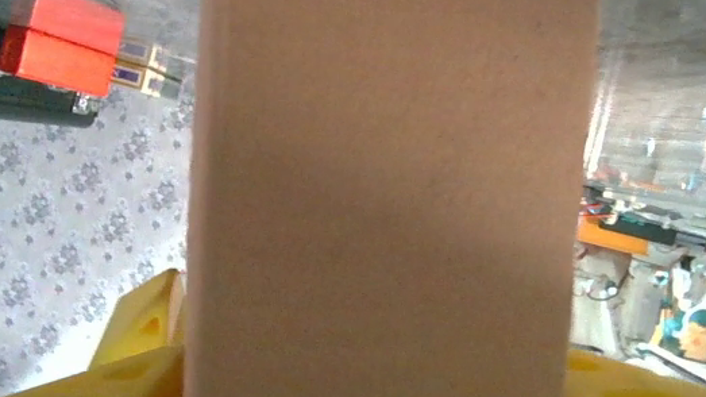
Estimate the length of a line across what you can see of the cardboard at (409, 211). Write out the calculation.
Actual size ~ 3.9 cm
Opposite edges: (192, 196), (575, 223)
Apparent size = sqrt((575 - 192)**2 + (223 - 196)**2) = 384 px
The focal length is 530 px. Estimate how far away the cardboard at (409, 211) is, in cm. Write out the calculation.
Distance from the camera = focal length * actual size / apparent size = 530 * 3.9 / 384 = 5.4 cm
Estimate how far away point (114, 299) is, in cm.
81.7
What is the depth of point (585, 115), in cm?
5.4
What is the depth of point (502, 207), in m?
0.054
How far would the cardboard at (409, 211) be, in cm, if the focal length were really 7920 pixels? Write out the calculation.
Distance from the camera = focal length * actual size / apparent size = 7920 * 3.9 / 384 = 80.4 cm
